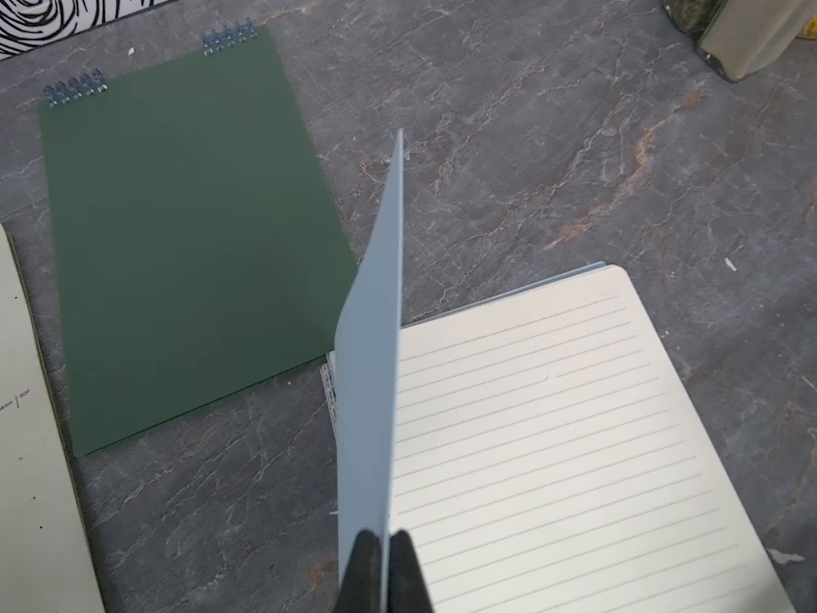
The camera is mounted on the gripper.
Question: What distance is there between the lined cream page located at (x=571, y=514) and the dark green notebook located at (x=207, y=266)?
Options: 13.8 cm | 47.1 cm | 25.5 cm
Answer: 25.5 cm

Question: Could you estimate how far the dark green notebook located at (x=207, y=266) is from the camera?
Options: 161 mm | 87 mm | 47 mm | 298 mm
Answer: 298 mm

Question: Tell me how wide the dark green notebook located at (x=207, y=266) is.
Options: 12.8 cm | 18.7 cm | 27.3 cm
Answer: 18.7 cm

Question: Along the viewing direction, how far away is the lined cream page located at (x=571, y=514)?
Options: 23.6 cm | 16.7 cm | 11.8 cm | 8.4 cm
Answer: 23.6 cm

